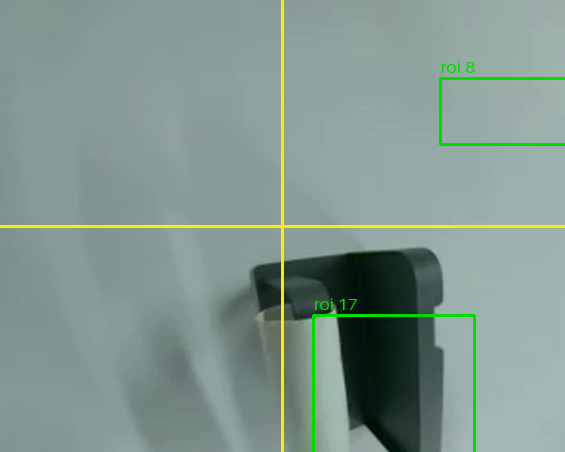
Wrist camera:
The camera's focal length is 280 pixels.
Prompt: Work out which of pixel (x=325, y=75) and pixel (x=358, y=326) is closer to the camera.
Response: Pixel (x=358, y=326)

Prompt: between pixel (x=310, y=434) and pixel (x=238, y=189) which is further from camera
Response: Pixel (x=238, y=189)

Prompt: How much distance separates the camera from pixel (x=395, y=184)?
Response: Roughly 235 mm

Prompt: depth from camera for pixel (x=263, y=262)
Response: Roughly 215 mm

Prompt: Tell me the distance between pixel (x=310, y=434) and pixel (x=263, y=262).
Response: Roughly 128 mm

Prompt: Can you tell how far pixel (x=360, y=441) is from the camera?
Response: Roughly 192 mm

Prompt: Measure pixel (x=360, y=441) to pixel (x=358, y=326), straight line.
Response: Roughly 113 mm

